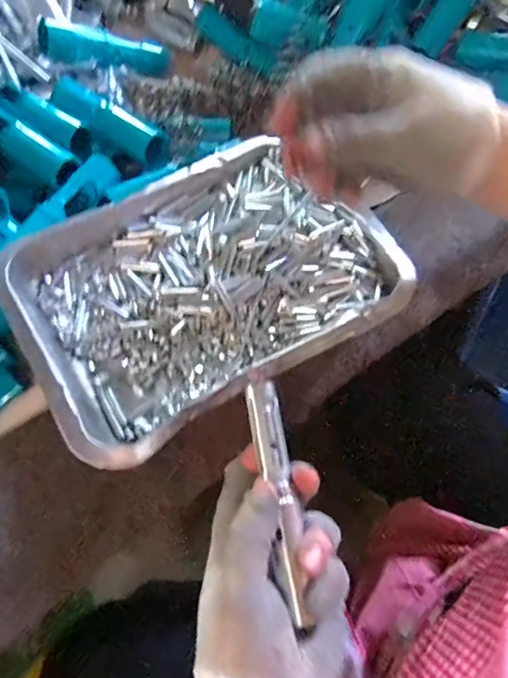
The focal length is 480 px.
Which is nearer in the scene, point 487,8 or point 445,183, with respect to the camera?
point 445,183

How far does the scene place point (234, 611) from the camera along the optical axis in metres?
0.219

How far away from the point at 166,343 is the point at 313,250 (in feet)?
0.413

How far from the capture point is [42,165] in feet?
1.267

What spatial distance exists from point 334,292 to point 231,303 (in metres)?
0.074

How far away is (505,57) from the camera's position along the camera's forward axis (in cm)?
44.3

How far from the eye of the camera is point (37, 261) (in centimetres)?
34.5

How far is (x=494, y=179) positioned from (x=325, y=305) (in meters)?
0.127

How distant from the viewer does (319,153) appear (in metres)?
0.262

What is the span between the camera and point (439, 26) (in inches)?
19.08

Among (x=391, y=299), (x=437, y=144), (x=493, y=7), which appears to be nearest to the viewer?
(x=437, y=144)

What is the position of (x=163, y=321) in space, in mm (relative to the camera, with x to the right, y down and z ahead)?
(-63, -13, 336)

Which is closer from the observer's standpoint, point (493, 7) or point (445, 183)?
point (445, 183)

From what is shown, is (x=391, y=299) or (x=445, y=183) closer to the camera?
(x=445, y=183)

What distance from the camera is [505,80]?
458 millimetres

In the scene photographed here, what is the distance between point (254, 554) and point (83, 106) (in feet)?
1.274

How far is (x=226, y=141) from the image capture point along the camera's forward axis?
0.439 meters

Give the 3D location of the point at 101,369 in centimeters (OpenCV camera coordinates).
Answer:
(-10.1, 2.0, 31.9)

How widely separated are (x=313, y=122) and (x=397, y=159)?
0.050 metres

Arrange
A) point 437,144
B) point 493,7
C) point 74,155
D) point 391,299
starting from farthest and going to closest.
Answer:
point 493,7
point 74,155
point 391,299
point 437,144

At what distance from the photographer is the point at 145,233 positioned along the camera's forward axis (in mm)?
355

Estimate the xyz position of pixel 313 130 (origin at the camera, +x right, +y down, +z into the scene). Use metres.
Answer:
(0.031, -0.110, 0.257)

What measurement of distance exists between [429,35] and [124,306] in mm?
419
